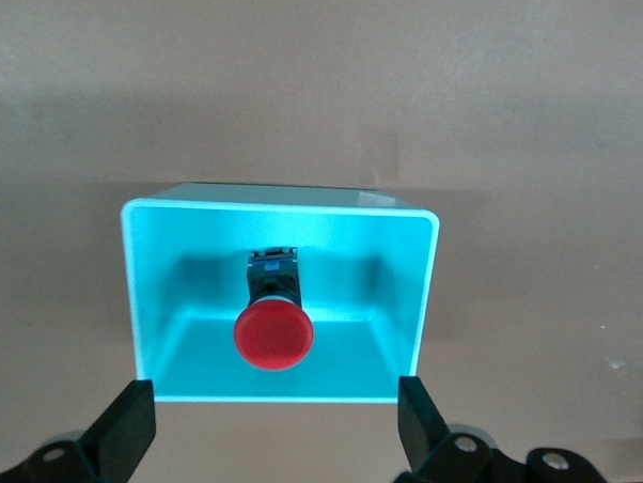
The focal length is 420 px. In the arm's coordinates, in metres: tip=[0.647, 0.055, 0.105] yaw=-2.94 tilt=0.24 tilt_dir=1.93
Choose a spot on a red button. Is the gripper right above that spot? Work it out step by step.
Red button: at (273, 332)
Where the gripper would land: (279, 340)
Offset right in the picture ≈ -0.003 m
Offset up in the picture ≈ 0.005 m
Picture right, in the arm's axes = (cos(yaw), sin(yaw)) = (cos(-2.94), sin(-2.94)) = (-0.980, -0.200)
Picture up, in the arm's axes = (-sin(yaw), cos(yaw)) = (0.200, -0.980)
Move = offset right × picture right + offset up × picture up = -0.003 × (-0.980, -0.200) + 0.005 × (0.200, -0.980) = (0.004, -0.004) m
Target = tip + move = (0.647, 0.055) + (0.004, -0.004) = (0.651, 0.051) m
Distance to move = √(0.004² + (-0.004)²) = 0.006 m
Lined up (within 0.02 m)? 0.006 < 0.02, so yes
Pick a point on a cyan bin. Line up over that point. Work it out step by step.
Cyan bin: at (280, 221)
Where the gripper would land: (279, 340)
Offset right in the picture ≈ 0.000 m
Offset up in the picture ≈ 0.035 m
Picture right, in the arm's axes = (cos(yaw), sin(yaw)) = (cos(-2.94), sin(-2.94)) = (-0.980, -0.200)
Picture up, in the arm's axes = (-sin(yaw), cos(yaw)) = (0.200, -0.980)
Move = offset right × picture right + offset up × picture up = 0.000 × (-0.980, -0.200) + 0.035 × (0.200, -0.980) = (0.007, -0.034) m
Target = tip + move = (0.647, 0.055) + (0.007, -0.034) = (0.654, 0.021) m
Distance to move = √(0.007² + (-0.034)²) = 0.035 m
Lined up already (within 0.02 m)? 0.035 ≥ 0.02, so no
